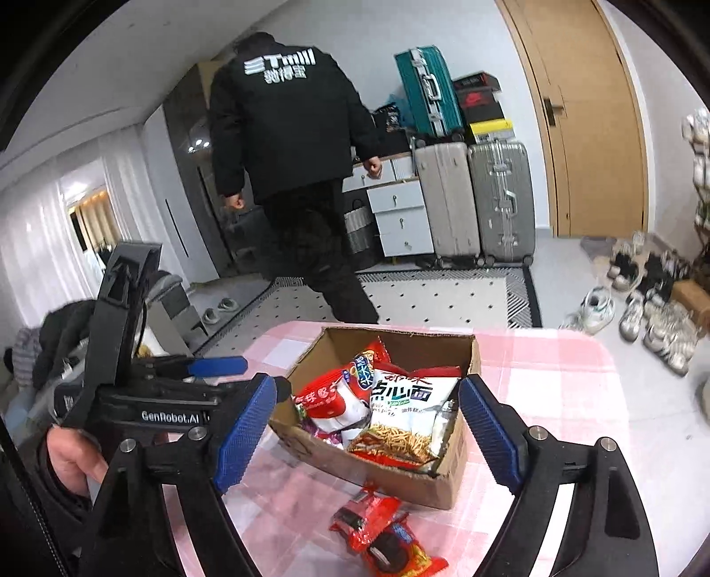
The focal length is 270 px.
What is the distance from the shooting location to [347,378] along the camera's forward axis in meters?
0.272

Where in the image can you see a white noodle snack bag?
[408,413]

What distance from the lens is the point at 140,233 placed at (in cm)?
266.2

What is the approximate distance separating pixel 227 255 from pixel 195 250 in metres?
0.596

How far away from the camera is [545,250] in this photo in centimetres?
178.9

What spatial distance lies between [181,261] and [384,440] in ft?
13.722

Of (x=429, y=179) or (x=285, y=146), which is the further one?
(x=429, y=179)

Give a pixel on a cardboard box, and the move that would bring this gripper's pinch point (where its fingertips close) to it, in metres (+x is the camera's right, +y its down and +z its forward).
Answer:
(448, 480), offset (0.064, 0.105, 0.052)

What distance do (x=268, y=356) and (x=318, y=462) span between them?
0.350m

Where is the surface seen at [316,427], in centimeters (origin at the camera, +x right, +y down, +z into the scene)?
(-5.6, 13.4, 27.6)

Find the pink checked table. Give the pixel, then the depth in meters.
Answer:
[555,400], 0.302 meters

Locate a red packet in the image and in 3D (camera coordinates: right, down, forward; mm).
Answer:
[382,528], at (14, 225, 206)

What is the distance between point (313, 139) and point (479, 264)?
4.763 feet

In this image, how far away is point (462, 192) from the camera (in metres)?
1.630

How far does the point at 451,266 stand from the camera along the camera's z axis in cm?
192.3

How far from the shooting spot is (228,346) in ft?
5.878

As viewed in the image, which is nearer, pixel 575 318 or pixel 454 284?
pixel 575 318

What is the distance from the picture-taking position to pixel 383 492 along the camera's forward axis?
0.248 metres

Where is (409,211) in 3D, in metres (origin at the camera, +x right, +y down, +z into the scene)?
(0.304, -0.672, 1.887)

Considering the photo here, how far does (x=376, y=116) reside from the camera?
1636 millimetres
